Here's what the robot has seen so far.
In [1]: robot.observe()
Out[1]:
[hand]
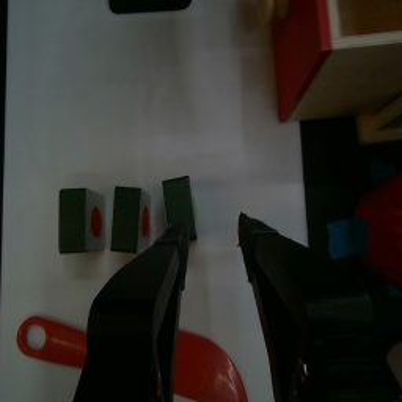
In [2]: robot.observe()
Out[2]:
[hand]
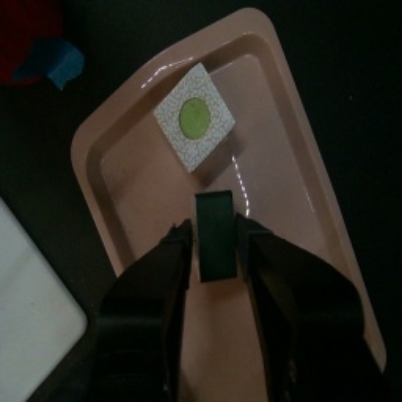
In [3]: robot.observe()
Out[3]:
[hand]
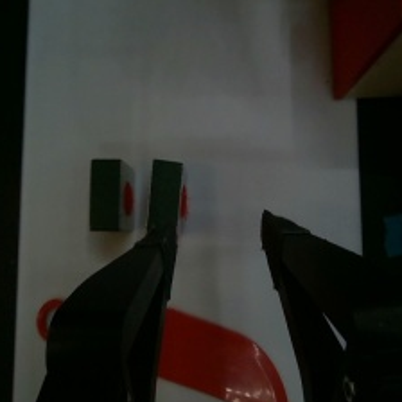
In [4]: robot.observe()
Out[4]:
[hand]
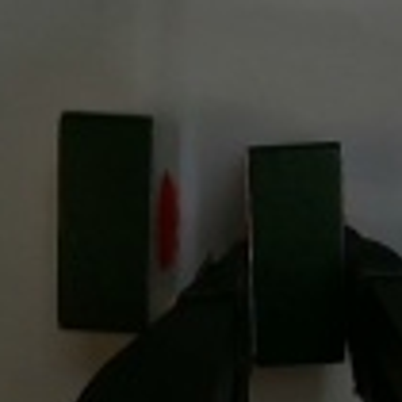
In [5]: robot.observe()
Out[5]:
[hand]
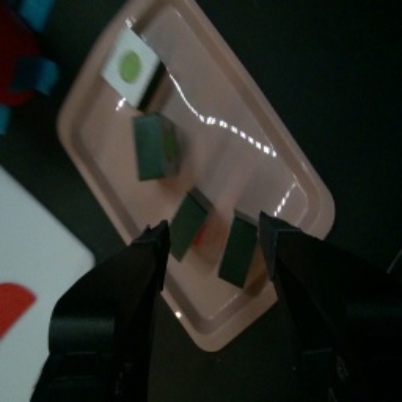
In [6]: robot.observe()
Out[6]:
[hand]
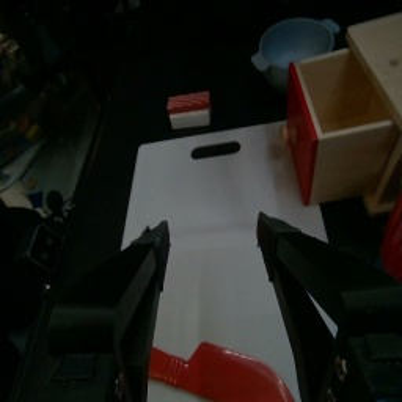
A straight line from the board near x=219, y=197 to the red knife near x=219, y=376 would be 17.4 cm long.
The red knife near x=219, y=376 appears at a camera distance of 24.7 cm.
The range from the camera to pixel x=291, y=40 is 45.8 cm.
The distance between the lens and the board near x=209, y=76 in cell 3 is 23.1 cm.
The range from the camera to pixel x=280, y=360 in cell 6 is 24.5 cm.
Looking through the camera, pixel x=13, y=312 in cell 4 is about 17.4 cm away.
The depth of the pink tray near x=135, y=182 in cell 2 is 16.8 cm.
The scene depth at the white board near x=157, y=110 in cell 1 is 23.2 cm.
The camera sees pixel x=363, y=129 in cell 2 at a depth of 16.7 cm.
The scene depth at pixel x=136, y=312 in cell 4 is 13.4 cm.
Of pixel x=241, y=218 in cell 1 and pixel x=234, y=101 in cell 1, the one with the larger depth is pixel x=234, y=101 in cell 1.
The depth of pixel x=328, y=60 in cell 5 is 19.3 cm.
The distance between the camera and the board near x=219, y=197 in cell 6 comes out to 35.4 cm.
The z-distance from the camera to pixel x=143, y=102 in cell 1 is 23.3 cm.
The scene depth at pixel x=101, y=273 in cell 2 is 17.4 cm.
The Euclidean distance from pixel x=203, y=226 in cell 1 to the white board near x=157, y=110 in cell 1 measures 9.3 cm.
